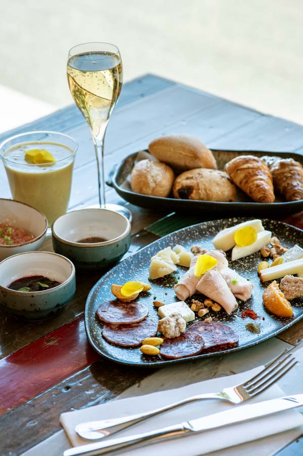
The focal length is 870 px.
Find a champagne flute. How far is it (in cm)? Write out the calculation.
Location: (96, 96)
Edge pixels: (91, 42), (108, 208)
Size in pixels = √((108 - 91)² + (208 - 42)²) = 167 px
Actual size ≈ 18.1 cm
Depth = focal length · actual size / size in pixels = 870 · 18.1 / 167 = 94.3 cm
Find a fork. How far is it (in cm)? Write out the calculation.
Location: (223, 395)
Edge pixels: (79, 435), (296, 362)
Size in pixels = √((296 - 79)² + (435 - 362)²) = 229 px
Actual size ≈ 20.0 cm
Depth = focal length · actual size / size in pixels = 870 · 20.0 / 229 = 76.0 cm
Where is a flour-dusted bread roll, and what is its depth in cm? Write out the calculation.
Location: (182, 152)
Edge pixels: (149, 144), (215, 160)
Size in pixels = √((215 - 149)² + (160 - 144)²) = 68 px
Actual size ≈ 8.3 cm
Depth = focal length · actual size / size in pixels = 870 · 8.3 / 68 = 106.2 cm
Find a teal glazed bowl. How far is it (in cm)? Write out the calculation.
Location: (89, 230)
Edge pixels: (52, 237), (129, 237)
Size in pixels = 129 - 52 = 77 px
Actual size ≈ 8.3 cm
Depth = focal length · actual size / size in pixels = 870 · 8.3 / 77 = 93.8 cm
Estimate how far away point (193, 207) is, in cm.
100.7
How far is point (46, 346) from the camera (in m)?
0.822
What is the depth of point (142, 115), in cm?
126.9
